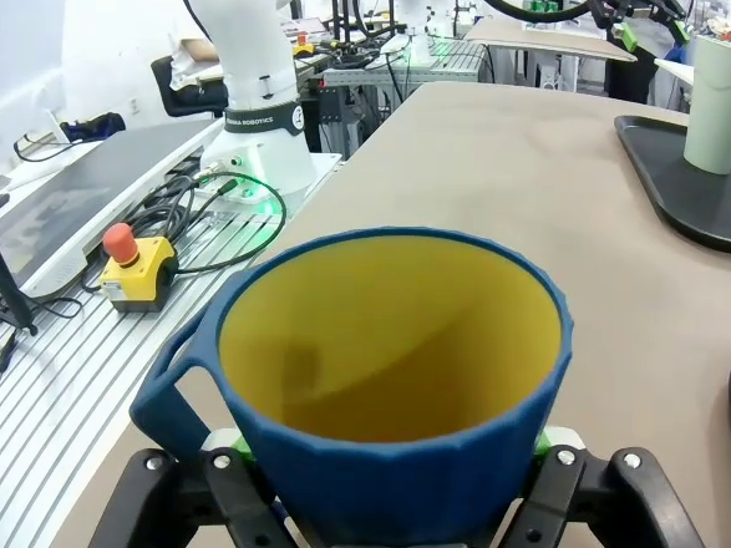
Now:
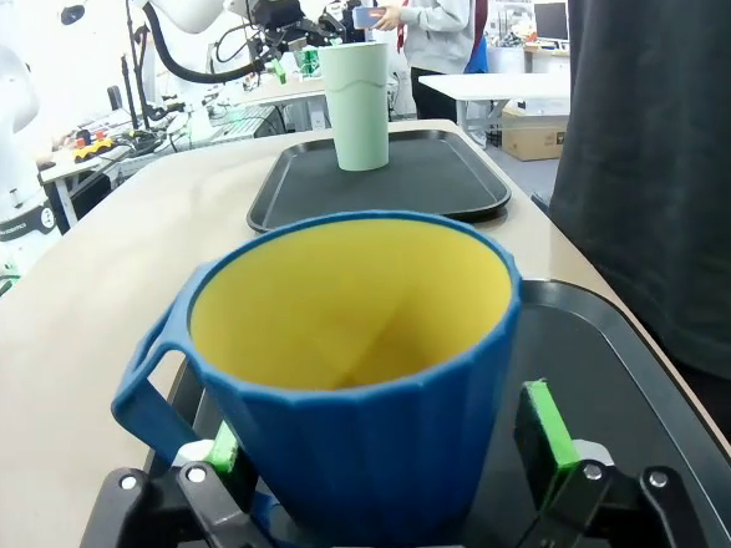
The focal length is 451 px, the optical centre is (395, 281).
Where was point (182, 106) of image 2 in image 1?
[403, 27]
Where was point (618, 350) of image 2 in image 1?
out of view
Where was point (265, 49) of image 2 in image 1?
[606, 6]
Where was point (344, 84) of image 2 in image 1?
[726, 84]
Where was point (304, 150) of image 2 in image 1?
[632, 123]
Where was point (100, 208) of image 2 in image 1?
[397, 124]
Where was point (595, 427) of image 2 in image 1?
out of view
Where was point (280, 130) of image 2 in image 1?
[490, 73]
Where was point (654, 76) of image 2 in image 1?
out of view
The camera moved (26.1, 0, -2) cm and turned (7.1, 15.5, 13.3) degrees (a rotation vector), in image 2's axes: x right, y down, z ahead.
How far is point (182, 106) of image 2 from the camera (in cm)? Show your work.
Match in image 1: (403, 27)
Lens distortion: too large to triangulate
Depth ≈ 155.6 cm
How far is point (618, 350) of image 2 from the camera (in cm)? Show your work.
Match in image 1: out of view, so can't triangulate
Depth ≈ 24.2 cm
